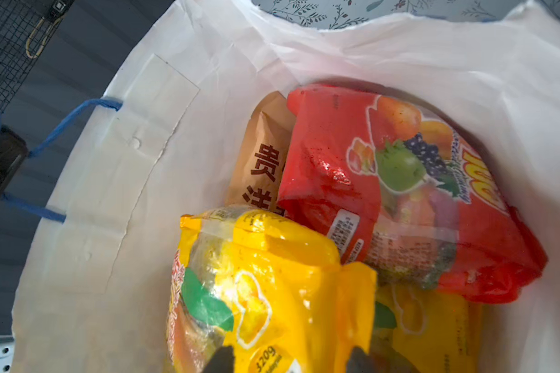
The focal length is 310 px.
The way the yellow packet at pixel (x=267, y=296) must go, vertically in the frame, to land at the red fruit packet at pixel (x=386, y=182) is up.
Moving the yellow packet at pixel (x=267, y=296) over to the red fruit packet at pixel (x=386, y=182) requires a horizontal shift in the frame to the right.
